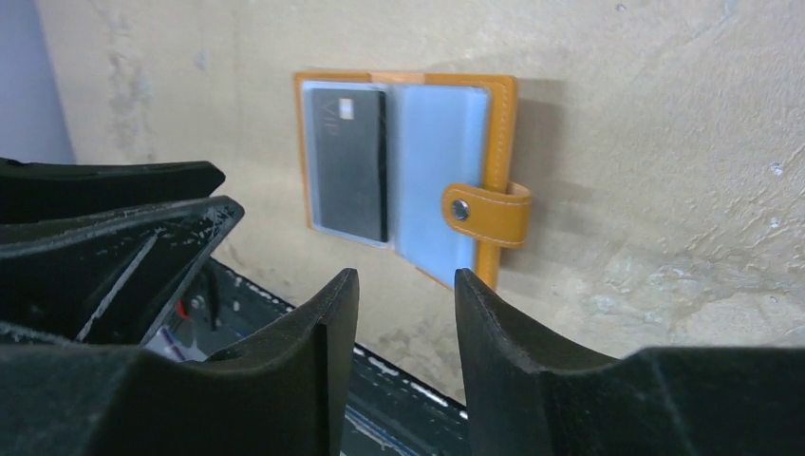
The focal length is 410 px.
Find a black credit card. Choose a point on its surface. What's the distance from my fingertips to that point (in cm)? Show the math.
Where the fingertips would meet: pixel (405, 277), depth ≈ 15.0 cm
Black credit card: pixel (347, 113), depth ≈ 22.8 cm
Ahead = object depth - fingertip depth = 22.8 - 15.0 = 7.8 cm
Right of the fingertips ≈ -3.3 cm
Down from the fingertips ≈ -8.2 cm
Distance = √(ahead² + right² + down²) = √(7.8² + (-3.3)² + (-8.2)²) = 11.8 cm
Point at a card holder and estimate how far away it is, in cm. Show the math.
Position in the image: (406, 133)
Edges: (409, 261), (413, 73)
Size in pixels = √((413 - 409)² + (261 - 73)²) = 188 px
Real size ≈ 9.8 cm
Distance from the camera = focal length · real size / size in pixels = 410 · 9.8 / 188 = 21.4 cm
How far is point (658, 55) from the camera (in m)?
0.151
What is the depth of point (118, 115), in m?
0.432
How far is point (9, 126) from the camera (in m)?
0.535
